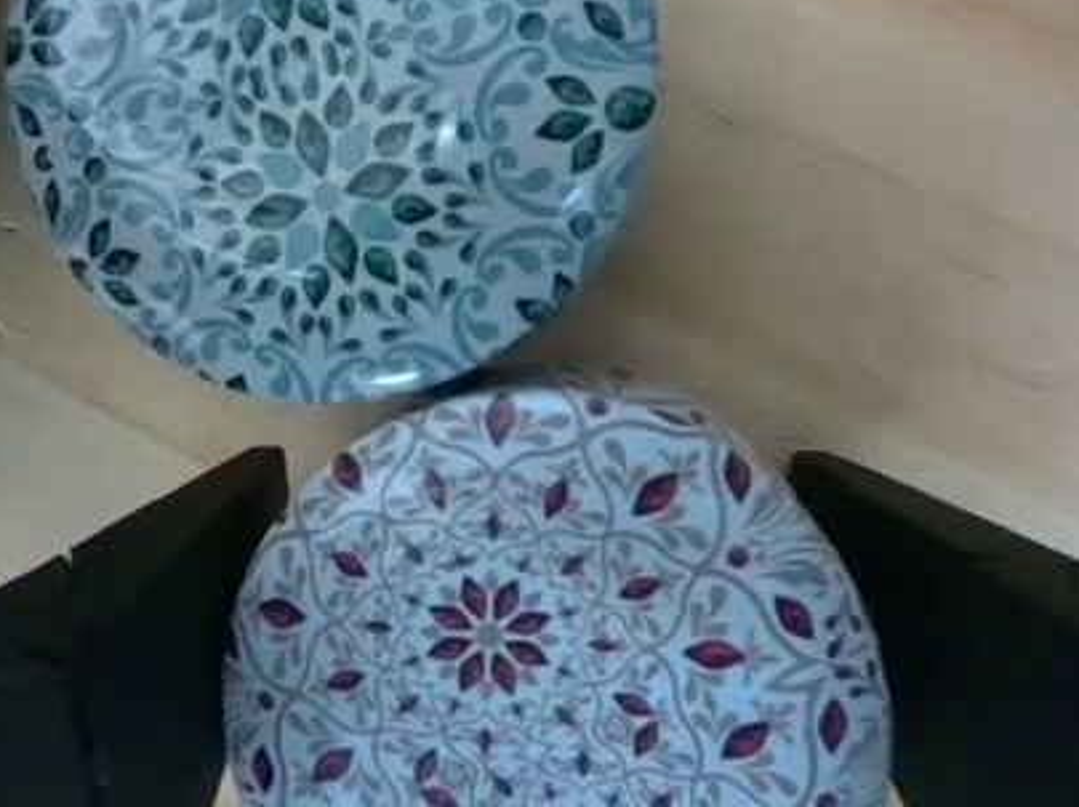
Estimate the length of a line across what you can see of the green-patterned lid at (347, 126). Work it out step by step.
Real span ≈ 5.9 cm
Opposite edges: (14, 126), (651, 126)
Span in the image = 651 - 14 = 637 px
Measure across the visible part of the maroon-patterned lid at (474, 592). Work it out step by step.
Real span ≈ 5.5 cm
Opposite edges: (241, 592), (856, 592)
Span in the image = 856 - 241 = 615 px
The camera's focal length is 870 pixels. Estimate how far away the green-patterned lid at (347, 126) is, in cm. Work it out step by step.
Distance = focal length * real span / span in the image = 870 * 5.9 / 637 = 8.1 cm
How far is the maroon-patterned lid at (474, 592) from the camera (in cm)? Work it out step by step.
Distance = focal length * real span / span in the image = 870 * 5.5 / 615 = 7.8 cm
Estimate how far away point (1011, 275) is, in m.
0.100
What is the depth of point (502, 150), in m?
0.074
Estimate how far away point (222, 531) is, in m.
0.085
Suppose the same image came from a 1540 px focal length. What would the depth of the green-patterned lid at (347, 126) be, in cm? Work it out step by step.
Distance = focal length * real span / span in the image = 1540 * 5.9 / 637 = 14.3 cm
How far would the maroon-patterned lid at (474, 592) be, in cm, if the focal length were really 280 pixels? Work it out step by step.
Distance = focal length * real span / span in the image = 280 * 5.5 / 615 = 2.5 cm
